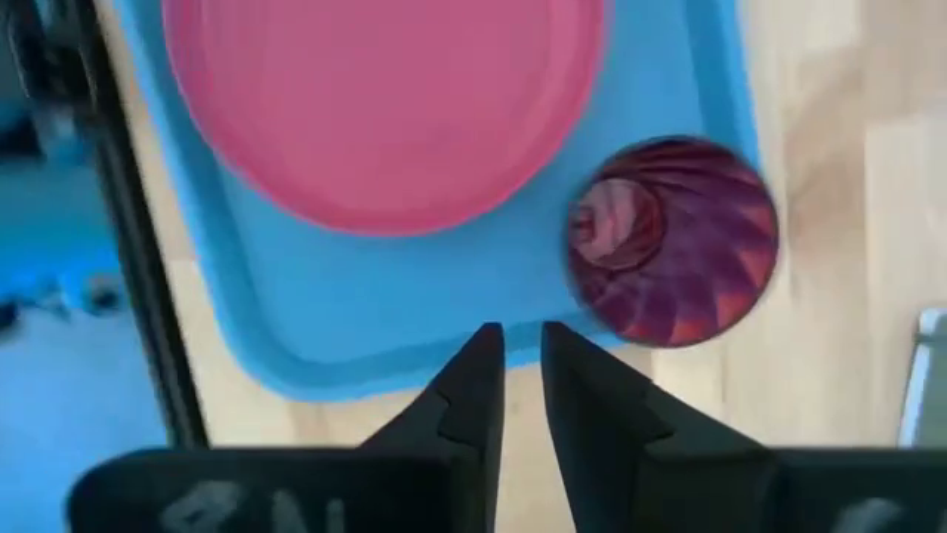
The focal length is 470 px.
How far is it, along the gripper's heading, from the fingertips to the tray at x=349, y=311? Round it.
8 inches
Would you need to slide right to line up with the tray at x=349, y=311?
no
